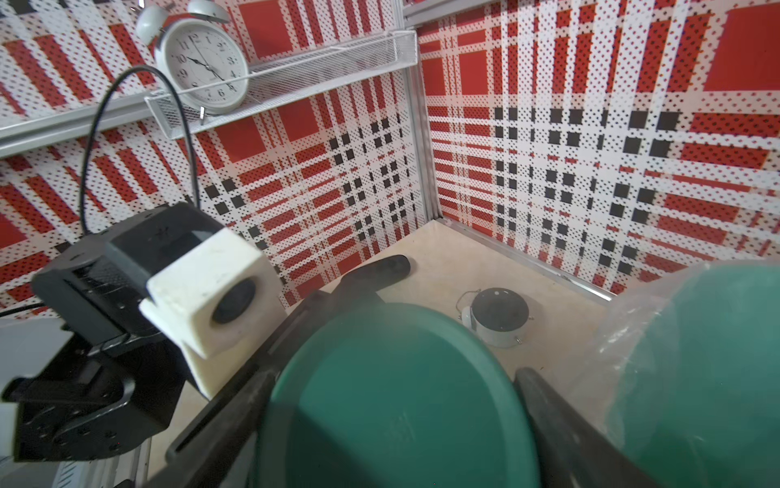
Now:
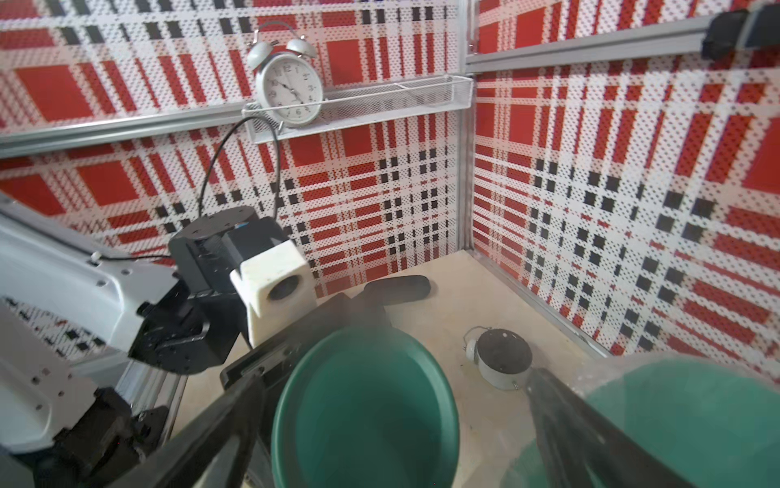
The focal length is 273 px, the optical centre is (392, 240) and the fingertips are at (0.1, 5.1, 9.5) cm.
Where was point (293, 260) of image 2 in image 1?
[241, 256]
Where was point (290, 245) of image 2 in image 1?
[230, 236]
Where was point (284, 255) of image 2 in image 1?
[222, 252]
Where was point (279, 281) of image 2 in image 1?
[223, 293]
